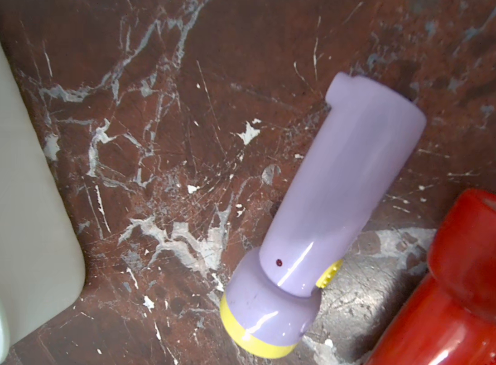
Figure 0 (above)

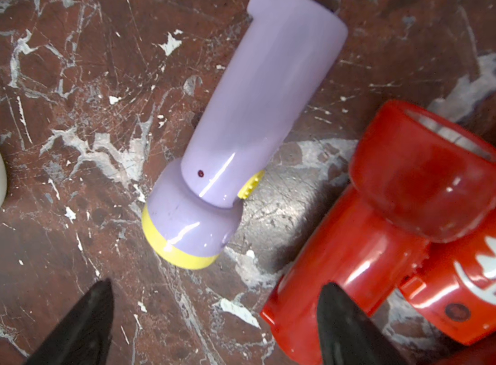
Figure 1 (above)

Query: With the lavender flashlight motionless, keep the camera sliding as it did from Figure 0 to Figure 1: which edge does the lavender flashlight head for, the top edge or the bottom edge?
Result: the top edge
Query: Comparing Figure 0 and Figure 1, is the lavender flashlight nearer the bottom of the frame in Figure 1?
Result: no
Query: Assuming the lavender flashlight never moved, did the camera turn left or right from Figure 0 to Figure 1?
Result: right
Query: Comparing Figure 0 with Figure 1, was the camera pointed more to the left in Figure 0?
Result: yes
